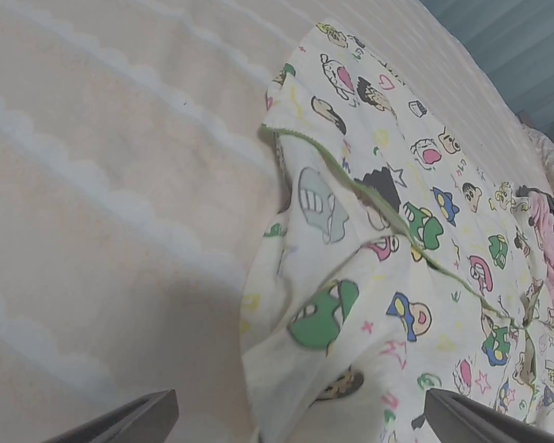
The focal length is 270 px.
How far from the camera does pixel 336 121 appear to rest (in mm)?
222

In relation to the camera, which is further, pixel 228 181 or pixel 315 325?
pixel 228 181

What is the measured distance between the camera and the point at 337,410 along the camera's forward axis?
0.314 feet

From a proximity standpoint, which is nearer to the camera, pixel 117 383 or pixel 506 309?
pixel 117 383

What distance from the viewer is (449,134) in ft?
1.04

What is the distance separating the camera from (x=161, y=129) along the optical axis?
15.1cm

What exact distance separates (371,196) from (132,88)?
0.18 meters

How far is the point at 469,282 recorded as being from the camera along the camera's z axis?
221mm

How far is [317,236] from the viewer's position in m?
0.14

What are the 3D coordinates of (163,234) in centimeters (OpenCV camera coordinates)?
(-5.6, 0.5, 12.9)

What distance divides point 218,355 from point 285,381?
0.130 feet

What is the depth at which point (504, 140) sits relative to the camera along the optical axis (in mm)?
581

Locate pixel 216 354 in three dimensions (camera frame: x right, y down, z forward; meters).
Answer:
(-0.029, 0.062, 0.116)

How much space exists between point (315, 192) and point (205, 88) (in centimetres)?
10.7

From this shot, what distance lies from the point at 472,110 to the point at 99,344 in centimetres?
71.3

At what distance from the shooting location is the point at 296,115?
0.593 feet

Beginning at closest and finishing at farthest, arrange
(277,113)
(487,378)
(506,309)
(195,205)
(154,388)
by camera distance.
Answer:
(154,388), (195,205), (277,113), (487,378), (506,309)

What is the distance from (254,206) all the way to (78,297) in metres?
0.10

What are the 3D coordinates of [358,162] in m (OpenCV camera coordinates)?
(0.061, -0.046, 0.203)

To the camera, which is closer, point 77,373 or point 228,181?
point 77,373

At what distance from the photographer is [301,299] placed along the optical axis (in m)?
0.12

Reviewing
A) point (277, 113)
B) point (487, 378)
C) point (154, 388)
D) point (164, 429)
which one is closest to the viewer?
point (164, 429)

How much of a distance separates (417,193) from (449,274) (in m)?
0.08
